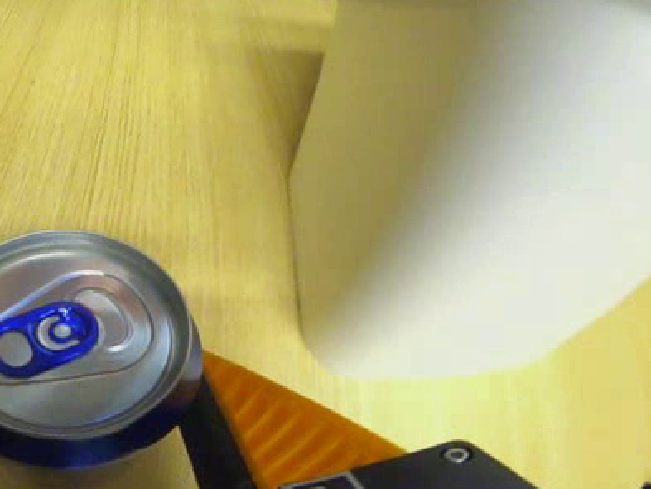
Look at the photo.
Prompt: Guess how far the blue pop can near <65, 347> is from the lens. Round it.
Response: 10 cm.

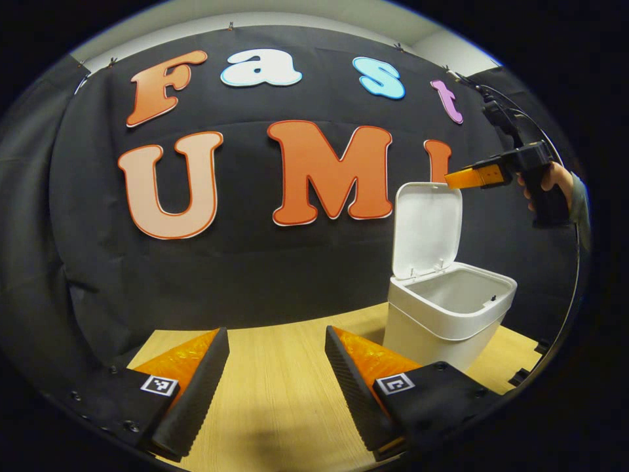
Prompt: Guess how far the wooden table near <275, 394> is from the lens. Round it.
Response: 32 cm.

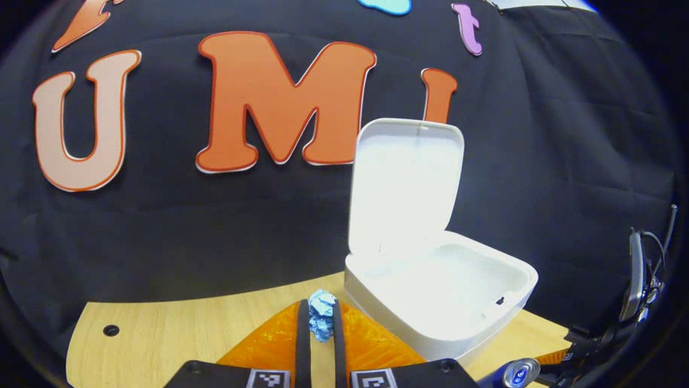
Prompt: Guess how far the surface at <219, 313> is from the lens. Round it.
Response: 46 cm.

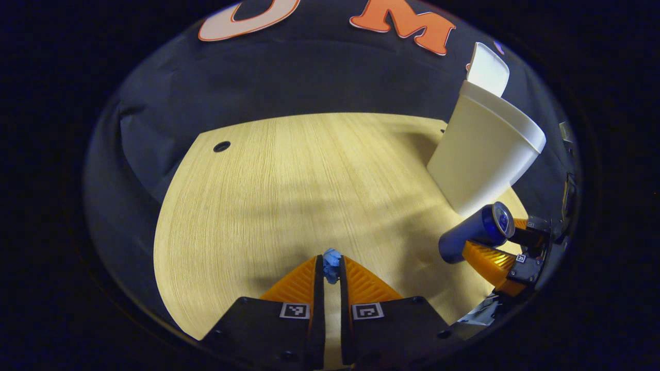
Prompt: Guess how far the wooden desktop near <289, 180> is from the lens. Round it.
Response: 31 cm.

